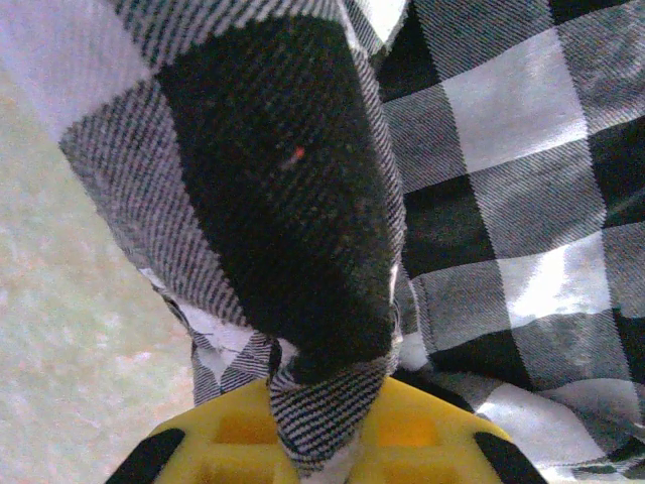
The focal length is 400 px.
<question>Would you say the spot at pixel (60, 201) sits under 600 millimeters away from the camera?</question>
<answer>Yes.</answer>
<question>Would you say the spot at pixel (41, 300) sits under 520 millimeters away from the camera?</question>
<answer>Yes.</answer>
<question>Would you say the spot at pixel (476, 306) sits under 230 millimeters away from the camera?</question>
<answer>Yes.</answer>
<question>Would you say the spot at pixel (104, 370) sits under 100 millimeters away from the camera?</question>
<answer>No.</answer>
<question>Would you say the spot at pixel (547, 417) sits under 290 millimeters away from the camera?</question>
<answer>Yes.</answer>
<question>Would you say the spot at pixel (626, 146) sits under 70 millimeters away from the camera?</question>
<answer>No.</answer>
